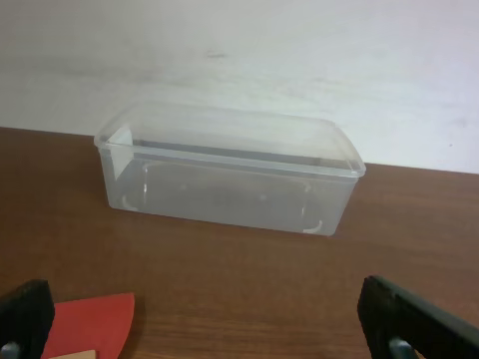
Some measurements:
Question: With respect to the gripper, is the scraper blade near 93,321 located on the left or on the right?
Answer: Left

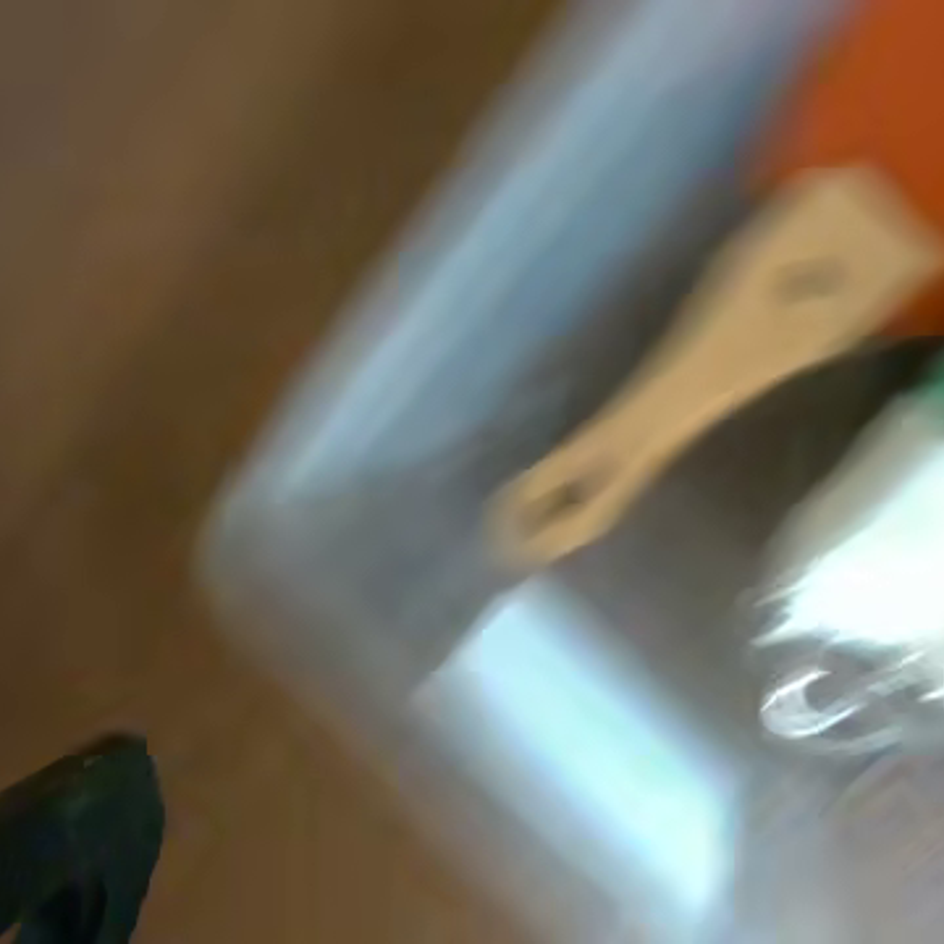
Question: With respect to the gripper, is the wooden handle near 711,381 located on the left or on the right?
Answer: Right

